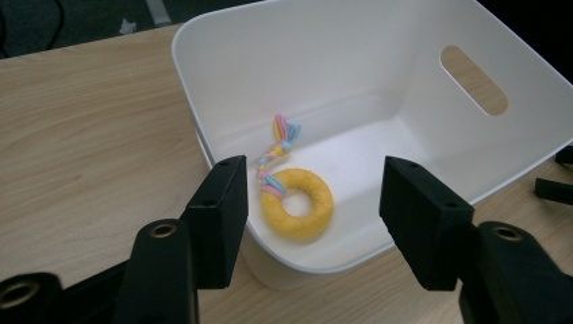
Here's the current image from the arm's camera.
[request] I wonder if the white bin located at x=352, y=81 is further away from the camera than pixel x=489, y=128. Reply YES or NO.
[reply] YES
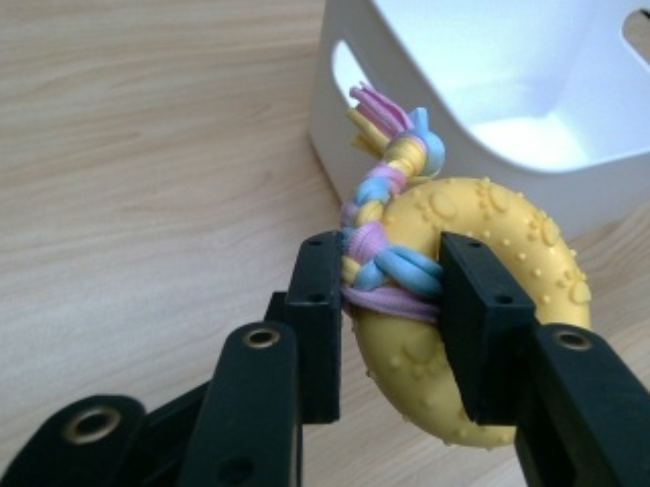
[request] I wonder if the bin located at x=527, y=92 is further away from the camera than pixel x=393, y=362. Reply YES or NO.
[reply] YES
